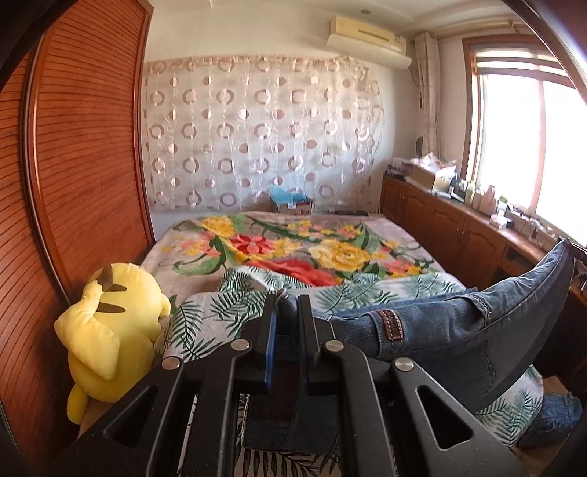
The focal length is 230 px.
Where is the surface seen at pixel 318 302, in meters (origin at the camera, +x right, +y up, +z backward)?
(0.055, -0.099, -0.398)

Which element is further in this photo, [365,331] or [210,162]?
[210,162]

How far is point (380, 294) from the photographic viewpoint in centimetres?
42.2

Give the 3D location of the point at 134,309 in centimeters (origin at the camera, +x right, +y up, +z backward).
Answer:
(-35.8, -14.6, -43.1)

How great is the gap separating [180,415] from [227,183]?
1.934 m

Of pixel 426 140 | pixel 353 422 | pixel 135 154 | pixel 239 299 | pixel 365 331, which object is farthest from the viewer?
pixel 426 140

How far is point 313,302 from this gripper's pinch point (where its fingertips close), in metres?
0.280

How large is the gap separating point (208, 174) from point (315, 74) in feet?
4.119

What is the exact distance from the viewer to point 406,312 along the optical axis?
6.98 inches

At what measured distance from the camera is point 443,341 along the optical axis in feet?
0.508

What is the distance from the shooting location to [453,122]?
1.366 metres

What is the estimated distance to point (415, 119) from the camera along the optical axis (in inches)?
70.29

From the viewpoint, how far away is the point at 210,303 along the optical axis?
0.382 m

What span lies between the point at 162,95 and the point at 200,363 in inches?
81.44

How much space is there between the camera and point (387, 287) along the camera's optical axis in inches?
17.35

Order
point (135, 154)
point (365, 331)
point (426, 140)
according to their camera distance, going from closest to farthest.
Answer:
point (365, 331) < point (135, 154) < point (426, 140)

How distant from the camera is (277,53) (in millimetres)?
1369

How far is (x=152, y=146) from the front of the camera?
1533 millimetres

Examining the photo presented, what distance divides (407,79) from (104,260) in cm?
271.0

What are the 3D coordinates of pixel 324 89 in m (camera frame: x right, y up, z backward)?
(0.306, 1.333, -1.573)

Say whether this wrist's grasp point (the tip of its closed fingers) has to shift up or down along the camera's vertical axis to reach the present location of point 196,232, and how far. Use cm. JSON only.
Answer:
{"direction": "up", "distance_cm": 10.7}

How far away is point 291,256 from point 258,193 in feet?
3.496

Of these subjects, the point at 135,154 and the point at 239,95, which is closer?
the point at 135,154

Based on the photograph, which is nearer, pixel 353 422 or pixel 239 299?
pixel 353 422

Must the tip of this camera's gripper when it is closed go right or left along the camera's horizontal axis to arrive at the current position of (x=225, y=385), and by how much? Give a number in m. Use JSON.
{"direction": "left", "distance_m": 0.019}

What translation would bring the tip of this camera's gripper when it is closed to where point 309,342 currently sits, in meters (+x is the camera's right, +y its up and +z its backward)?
(0.008, -0.002, 0.049)

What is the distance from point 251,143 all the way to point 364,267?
1364mm
